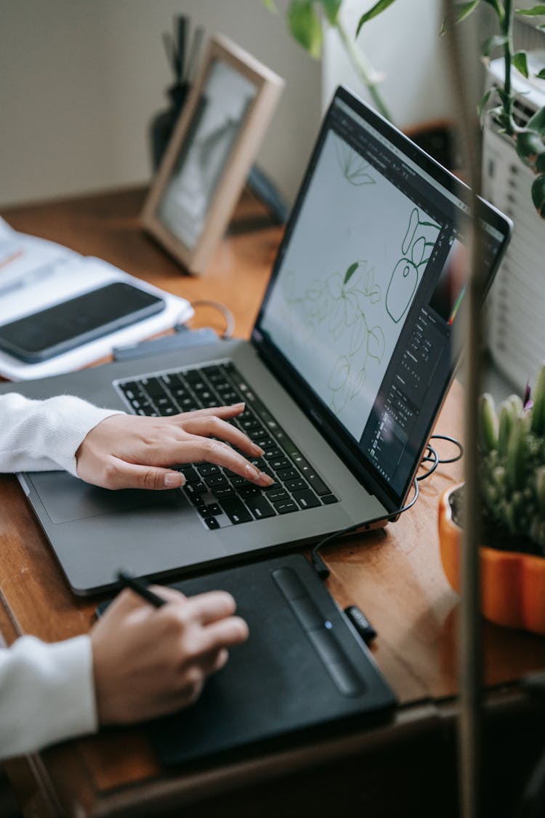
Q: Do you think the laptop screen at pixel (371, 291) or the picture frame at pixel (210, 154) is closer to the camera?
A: laptop screen
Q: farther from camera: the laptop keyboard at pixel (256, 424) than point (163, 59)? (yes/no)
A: no
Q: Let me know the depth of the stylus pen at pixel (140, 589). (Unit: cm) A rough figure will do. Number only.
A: 98
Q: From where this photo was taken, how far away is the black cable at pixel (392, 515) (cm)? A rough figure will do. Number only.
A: 110
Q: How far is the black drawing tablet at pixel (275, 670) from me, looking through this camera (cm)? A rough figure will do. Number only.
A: 97
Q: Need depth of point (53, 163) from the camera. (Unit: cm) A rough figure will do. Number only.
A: 188
